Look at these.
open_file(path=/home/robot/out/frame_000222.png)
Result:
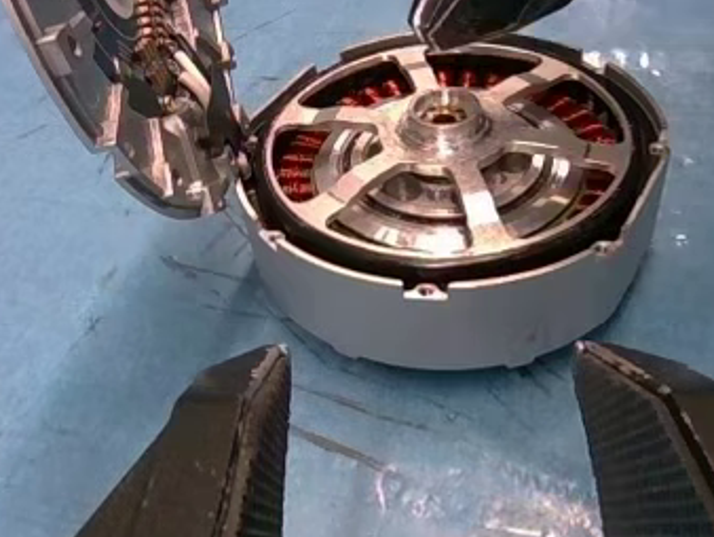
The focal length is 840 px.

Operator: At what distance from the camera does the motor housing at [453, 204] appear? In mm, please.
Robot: 167
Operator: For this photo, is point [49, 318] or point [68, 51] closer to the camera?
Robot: point [68, 51]
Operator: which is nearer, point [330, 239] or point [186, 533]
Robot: point [186, 533]
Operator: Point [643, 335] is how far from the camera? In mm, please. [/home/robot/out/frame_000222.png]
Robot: 177
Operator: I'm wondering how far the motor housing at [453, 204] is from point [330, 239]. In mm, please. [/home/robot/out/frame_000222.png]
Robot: 26
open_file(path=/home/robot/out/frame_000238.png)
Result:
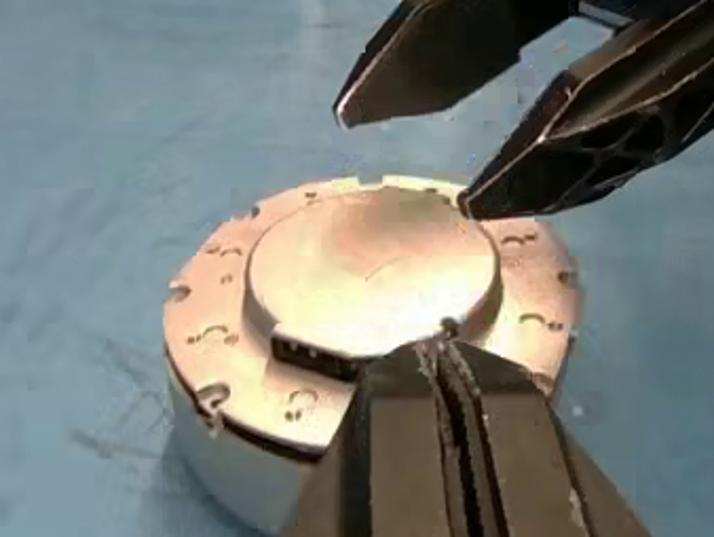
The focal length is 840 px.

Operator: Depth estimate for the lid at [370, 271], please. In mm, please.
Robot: 175
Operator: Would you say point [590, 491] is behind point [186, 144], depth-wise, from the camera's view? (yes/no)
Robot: no
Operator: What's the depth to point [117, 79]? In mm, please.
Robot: 384
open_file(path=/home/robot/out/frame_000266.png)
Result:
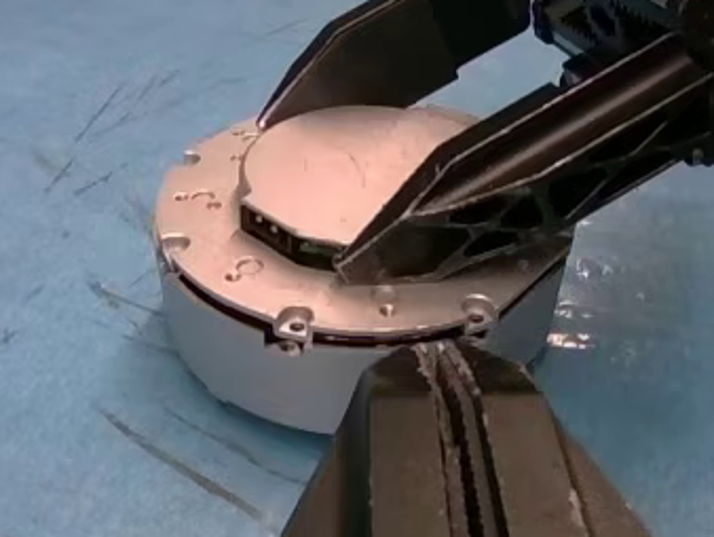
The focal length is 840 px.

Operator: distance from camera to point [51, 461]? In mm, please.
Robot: 169
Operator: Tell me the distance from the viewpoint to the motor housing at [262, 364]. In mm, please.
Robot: 166
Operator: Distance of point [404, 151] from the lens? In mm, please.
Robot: 187
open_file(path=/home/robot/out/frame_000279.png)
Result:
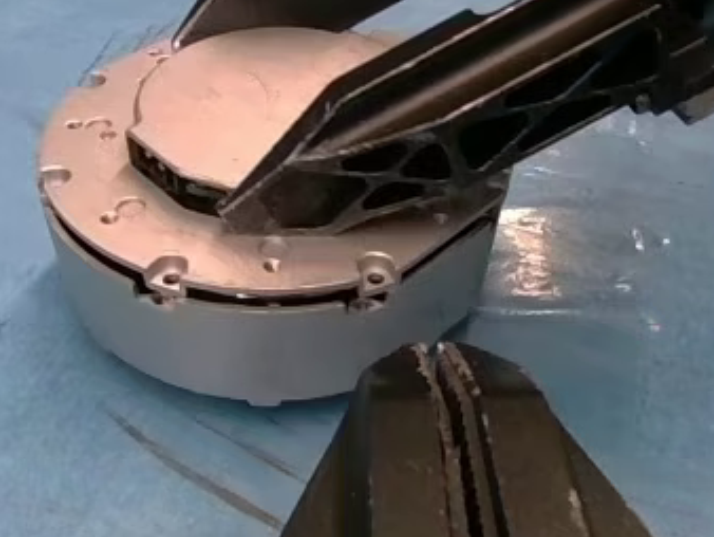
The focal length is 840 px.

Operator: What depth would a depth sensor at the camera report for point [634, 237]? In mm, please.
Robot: 208
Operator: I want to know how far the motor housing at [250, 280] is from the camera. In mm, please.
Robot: 143
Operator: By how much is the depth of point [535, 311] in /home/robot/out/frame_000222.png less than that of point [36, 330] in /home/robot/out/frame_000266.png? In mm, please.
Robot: 46
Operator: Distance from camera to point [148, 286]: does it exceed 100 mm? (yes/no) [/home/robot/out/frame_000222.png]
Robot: yes
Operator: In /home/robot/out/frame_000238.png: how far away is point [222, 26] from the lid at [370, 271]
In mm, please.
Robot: 307
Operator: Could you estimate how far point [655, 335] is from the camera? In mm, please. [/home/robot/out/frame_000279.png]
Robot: 182
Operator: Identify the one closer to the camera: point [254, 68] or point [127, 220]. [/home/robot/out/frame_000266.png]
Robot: point [127, 220]
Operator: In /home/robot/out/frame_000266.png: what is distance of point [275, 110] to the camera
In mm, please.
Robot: 200
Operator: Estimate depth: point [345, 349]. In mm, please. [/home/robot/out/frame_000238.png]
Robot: 157
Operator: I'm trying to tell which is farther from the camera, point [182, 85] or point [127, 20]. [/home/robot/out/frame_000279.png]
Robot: point [127, 20]
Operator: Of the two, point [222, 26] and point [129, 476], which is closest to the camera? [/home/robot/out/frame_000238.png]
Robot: point [129, 476]
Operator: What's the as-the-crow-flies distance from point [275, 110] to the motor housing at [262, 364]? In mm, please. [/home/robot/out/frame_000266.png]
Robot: 66
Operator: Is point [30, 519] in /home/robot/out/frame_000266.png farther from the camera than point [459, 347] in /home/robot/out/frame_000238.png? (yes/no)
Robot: yes
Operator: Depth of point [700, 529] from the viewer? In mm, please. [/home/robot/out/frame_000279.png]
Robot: 145
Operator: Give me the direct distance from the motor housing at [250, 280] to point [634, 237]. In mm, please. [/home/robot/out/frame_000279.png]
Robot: 109
